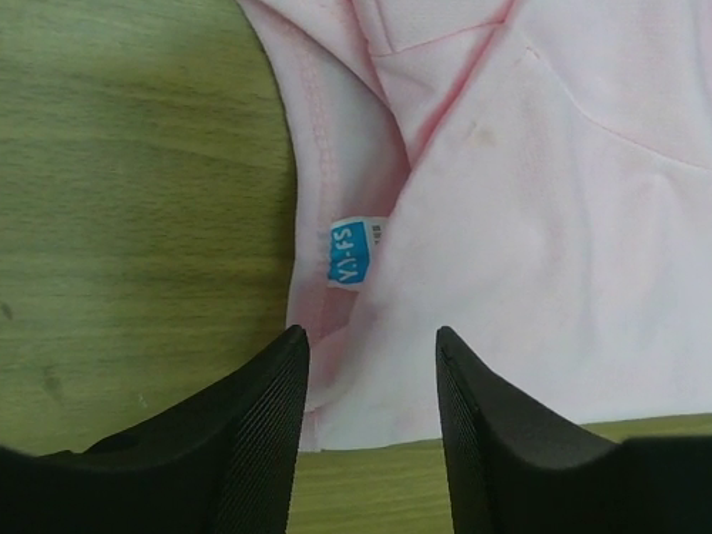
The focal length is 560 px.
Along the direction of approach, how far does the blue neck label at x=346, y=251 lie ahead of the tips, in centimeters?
3.6 centimeters.
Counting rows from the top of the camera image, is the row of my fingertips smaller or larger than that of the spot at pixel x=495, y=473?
Smaller.
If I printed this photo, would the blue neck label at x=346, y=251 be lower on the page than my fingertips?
No.
